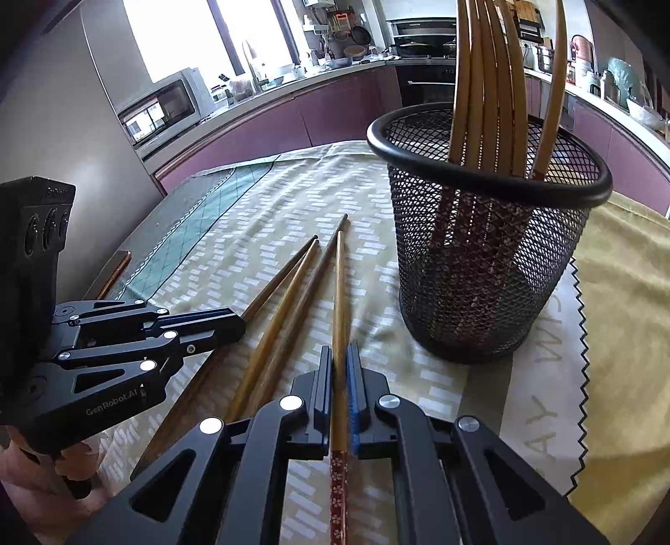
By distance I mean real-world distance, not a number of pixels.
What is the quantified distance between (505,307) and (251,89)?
5.737 feet

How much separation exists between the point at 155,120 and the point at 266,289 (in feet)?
3.175

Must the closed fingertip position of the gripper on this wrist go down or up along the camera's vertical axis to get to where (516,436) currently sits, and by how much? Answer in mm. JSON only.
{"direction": "down", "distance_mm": 31}

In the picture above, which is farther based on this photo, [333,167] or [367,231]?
[333,167]

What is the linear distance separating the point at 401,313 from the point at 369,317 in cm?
1.9

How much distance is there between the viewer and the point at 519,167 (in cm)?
7.9

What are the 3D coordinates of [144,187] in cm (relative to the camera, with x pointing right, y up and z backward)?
(-46.6, 25.1, -46.2)

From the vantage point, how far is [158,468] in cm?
4.4

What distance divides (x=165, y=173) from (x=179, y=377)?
690 millimetres

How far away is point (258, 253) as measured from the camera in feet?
0.699

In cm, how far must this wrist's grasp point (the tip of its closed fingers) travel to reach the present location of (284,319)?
5.0

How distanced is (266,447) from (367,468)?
0.062m

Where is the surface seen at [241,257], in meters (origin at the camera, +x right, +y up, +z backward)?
(-0.083, 0.029, -0.216)

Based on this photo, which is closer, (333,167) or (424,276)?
(424,276)

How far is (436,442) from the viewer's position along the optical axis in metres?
0.065

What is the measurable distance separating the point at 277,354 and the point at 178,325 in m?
0.060

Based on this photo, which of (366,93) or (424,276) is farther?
(366,93)

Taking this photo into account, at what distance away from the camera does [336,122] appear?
1.259 m

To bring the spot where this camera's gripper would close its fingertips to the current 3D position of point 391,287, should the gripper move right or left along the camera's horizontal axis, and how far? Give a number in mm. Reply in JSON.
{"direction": "right", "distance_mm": 33}

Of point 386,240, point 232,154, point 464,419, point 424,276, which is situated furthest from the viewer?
point 232,154

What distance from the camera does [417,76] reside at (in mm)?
1552

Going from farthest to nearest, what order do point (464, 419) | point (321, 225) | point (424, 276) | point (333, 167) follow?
point (333, 167), point (321, 225), point (424, 276), point (464, 419)

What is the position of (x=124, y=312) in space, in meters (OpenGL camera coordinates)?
(-0.135, -0.014, -0.123)

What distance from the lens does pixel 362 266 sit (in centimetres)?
17.3

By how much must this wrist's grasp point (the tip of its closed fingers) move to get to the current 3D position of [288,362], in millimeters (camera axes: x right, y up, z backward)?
(-28, -5, -13)

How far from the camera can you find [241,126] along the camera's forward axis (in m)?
0.746

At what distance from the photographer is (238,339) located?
0.499ft
